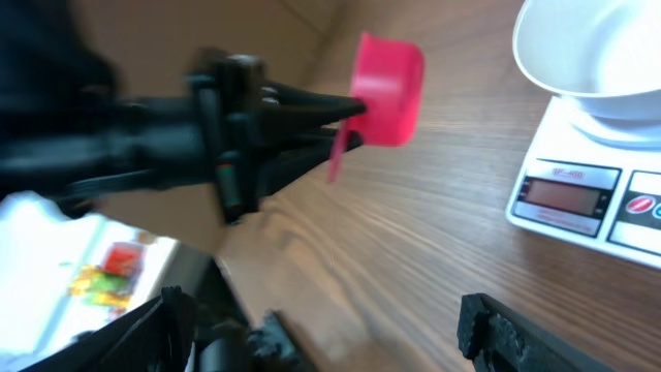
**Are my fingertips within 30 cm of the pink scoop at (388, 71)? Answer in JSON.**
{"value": true}

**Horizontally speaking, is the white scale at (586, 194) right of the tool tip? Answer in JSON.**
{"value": true}

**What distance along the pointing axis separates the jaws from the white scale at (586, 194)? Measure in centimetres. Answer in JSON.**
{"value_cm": 16.1}

